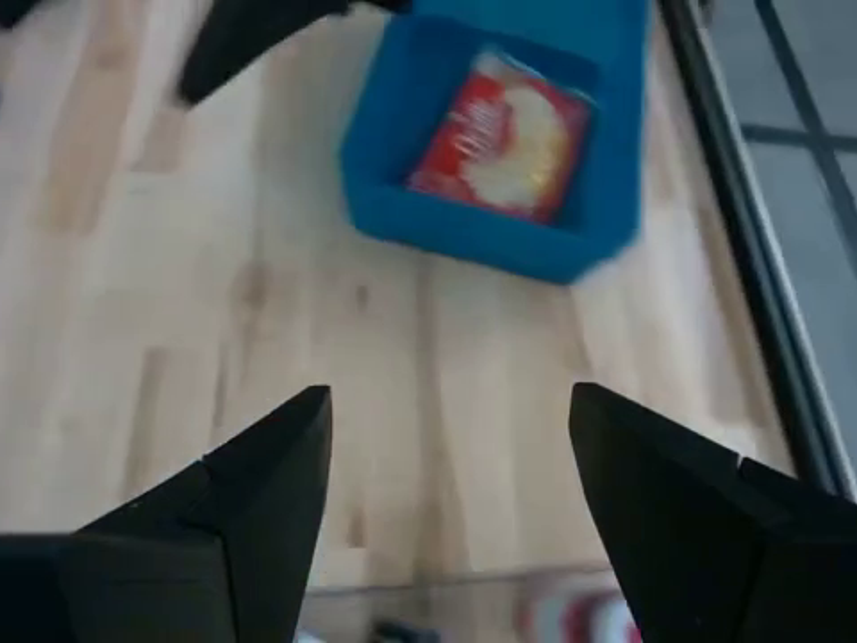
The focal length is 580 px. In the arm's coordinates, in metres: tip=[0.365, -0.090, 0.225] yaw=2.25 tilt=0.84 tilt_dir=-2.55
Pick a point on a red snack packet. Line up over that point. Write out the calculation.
Red snack packet: pixel (500, 133)
Spot straight below the gripper: (388, 547)
Offset right in the picture ≈ 0.074 m
Offset up in the picture ≈ 0.280 m
Picture right, in the arm's axes = (cos(yaw), sin(yaw)) = (cos(2.25), sin(2.25)) = (-0.628, 0.778)
Picture up, in the arm's axes = (-sin(yaw), cos(yaw)) = (-0.778, -0.628)
Move = offset right × picture right + offset up × picture up = 0.074 × (-0.628, 0.778) + 0.280 × (-0.778, -0.628) = (-0.264, -0.118) m
Target = tip + move = (0.365, -0.090) + (-0.264, -0.118) = (0.101, -0.208) m
Length of the move = √((-0.264)² + (-0.118)²) = 0.289 m
Lined up before moving (within 0.02 m)? 0.289 ≥ 0.02, so no
